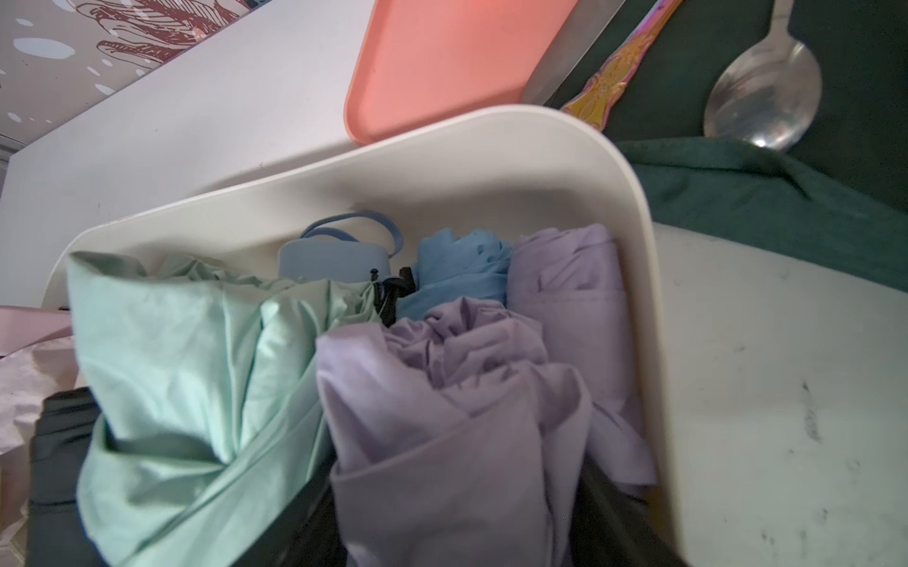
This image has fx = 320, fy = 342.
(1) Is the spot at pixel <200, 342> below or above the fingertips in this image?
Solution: above
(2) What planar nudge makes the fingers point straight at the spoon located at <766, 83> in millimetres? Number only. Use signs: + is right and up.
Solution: [136, 98]
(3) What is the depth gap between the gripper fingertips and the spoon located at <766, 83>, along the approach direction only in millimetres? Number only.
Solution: 100
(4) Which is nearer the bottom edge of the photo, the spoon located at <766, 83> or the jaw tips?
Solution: the jaw tips
